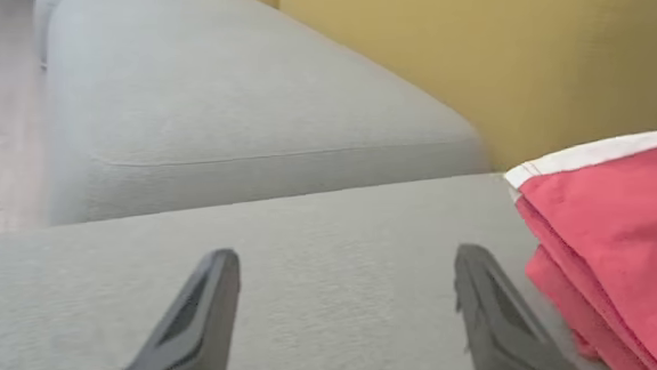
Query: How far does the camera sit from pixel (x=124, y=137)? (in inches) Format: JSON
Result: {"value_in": 24.8}
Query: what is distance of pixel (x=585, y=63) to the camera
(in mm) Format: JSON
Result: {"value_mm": 719}
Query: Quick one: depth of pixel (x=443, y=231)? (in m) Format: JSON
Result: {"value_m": 0.413}
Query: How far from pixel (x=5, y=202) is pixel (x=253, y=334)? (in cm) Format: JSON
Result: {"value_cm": 105.6}
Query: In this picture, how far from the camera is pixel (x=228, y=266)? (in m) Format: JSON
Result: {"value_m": 0.099}
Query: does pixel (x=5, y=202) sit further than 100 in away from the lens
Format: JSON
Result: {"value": false}
